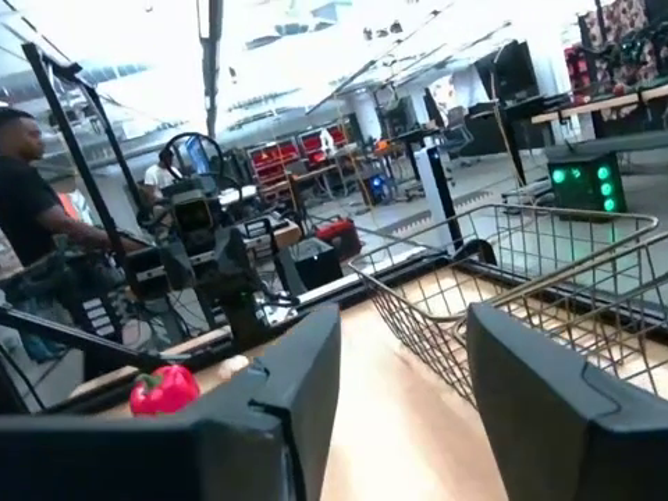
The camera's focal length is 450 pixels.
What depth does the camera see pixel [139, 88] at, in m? About 4.554 meters.
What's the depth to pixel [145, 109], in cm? About 460.8 centimeters.
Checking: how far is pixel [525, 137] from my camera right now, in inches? About 122.5 inches.
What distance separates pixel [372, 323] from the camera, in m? About 0.696 meters.
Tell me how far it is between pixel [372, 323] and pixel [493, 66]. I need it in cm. About 289.8 centimeters.
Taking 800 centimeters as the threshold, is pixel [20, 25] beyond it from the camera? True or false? False.
